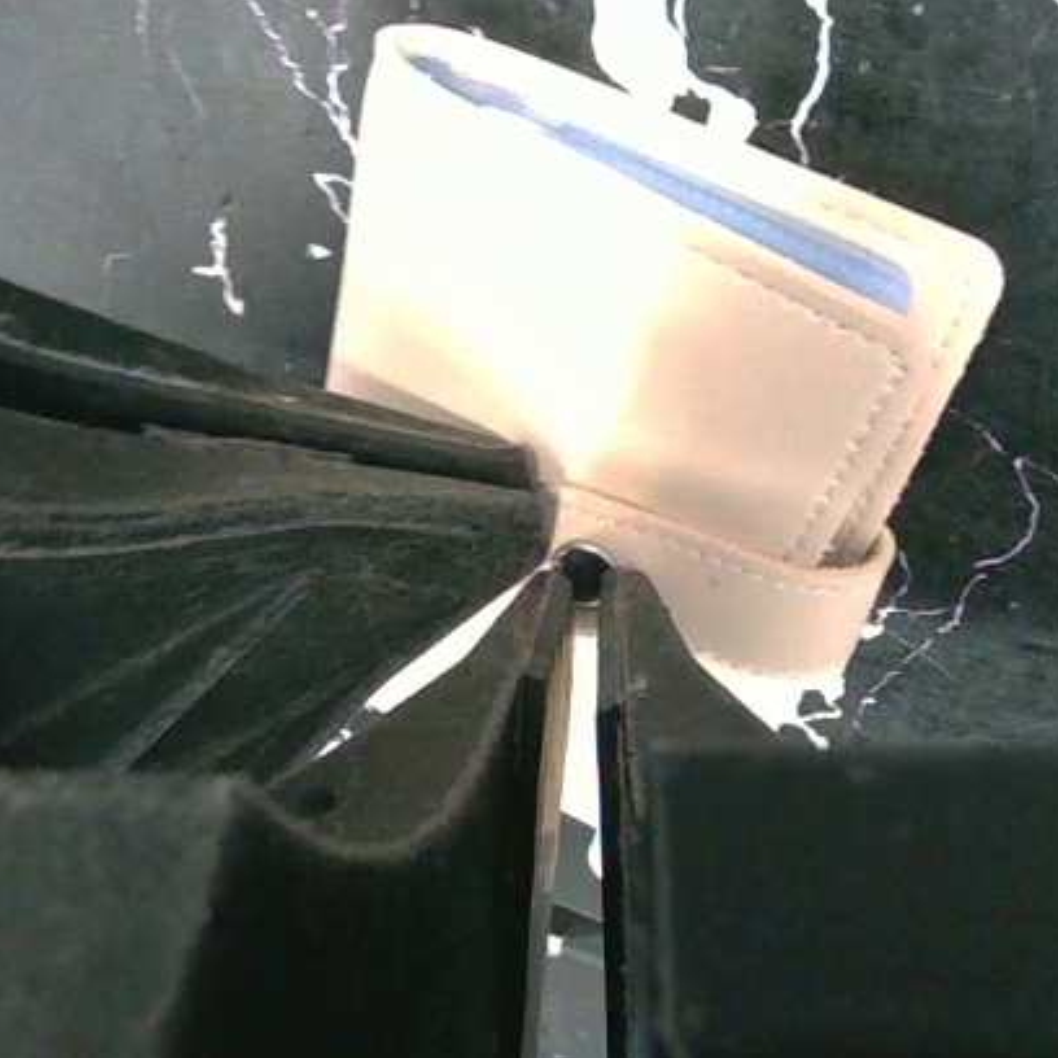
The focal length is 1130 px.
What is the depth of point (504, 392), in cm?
14.5
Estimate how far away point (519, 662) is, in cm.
10.7
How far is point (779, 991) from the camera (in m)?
0.03
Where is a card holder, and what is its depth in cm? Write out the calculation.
Position in the image: (641, 302)
Opposite edges: (348, 246), (907, 476)
Size in pixels = sqrt((907 - 348)^2 + (476 - 246)^2) = 604 px
Actual size: about 7.7 cm
Depth = focal length * actual size / size in pixels = 1130 * 7.7 / 604 = 14.4 cm
